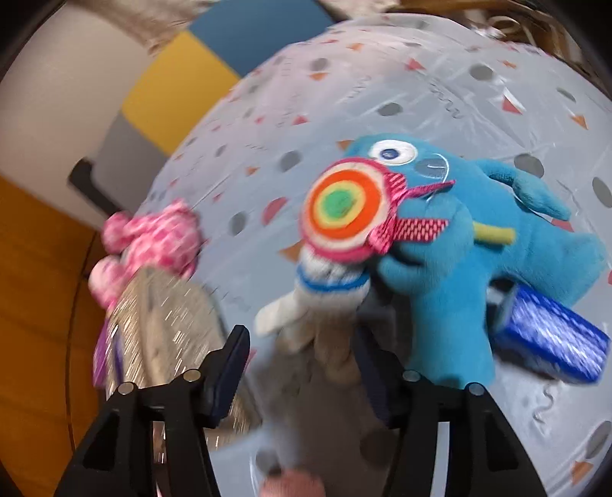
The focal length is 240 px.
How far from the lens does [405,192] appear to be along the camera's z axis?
10.3 centimetres

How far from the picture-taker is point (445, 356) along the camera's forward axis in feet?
0.30

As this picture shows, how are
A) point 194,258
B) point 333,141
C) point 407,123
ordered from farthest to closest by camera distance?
1. point 194,258
2. point 333,141
3. point 407,123

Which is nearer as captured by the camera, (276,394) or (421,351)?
(421,351)

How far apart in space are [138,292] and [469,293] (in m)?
0.24

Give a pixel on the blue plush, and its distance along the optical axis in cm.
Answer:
(451, 245), 8.8 cm

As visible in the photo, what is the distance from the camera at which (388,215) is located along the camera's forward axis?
0.342ft

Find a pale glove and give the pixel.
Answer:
(321, 306)

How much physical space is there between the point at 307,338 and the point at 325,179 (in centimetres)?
11.9

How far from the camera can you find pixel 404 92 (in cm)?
20.5

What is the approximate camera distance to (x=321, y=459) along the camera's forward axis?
134 mm

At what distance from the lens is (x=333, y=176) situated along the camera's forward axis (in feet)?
0.41

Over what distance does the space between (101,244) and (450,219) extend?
1.66 m

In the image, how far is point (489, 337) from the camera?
3.41 inches

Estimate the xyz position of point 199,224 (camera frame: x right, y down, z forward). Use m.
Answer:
(-0.165, -0.070, 0.354)

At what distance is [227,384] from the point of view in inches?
3.09

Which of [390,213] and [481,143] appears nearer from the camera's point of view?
[390,213]

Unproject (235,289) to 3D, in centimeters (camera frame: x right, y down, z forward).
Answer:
(-7.1, 2.4, 24.9)

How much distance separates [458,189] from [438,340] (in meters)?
0.08
